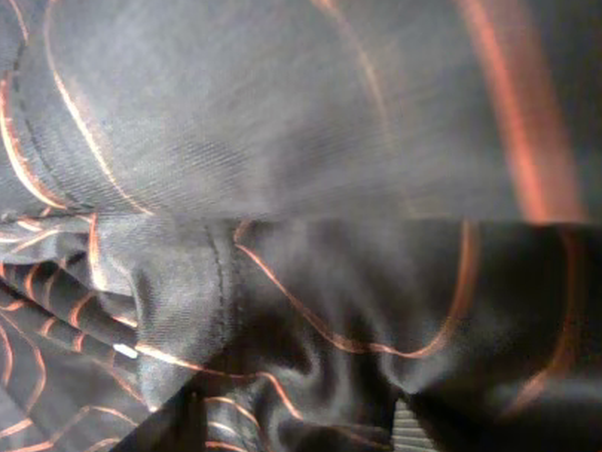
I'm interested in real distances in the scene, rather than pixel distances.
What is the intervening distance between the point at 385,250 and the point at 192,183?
3.5cm

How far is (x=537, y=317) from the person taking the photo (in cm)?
7.3

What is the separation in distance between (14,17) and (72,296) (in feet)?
0.233

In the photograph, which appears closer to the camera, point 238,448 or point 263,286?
point 263,286

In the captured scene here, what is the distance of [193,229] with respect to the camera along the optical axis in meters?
0.100

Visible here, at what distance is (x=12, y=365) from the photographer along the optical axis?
0.174 meters

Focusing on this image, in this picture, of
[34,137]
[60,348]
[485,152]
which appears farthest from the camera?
[60,348]

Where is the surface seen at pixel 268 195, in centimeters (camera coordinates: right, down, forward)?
(-0.5, -0.5, 7.9)

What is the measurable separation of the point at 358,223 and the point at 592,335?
0.128ft

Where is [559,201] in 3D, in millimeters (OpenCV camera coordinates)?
(33, -3, 62)

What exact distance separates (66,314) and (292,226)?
8.3cm

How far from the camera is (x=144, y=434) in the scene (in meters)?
0.071

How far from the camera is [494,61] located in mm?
57

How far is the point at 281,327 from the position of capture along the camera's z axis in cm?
9.8

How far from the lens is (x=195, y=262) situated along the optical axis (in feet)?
0.331

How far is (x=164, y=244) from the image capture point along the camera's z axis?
4.01 inches

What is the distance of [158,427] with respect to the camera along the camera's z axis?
0.243ft

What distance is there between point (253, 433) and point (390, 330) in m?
0.049

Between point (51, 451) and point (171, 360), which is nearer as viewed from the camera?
point (171, 360)

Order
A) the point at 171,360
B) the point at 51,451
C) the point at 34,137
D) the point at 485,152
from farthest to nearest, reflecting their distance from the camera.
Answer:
the point at 51,451 > the point at 171,360 > the point at 34,137 > the point at 485,152

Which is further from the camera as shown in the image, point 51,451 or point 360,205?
point 51,451

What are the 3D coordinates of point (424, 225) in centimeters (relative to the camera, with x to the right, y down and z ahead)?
(1.9, 0.0, 7.7)

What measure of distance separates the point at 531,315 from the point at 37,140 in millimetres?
91
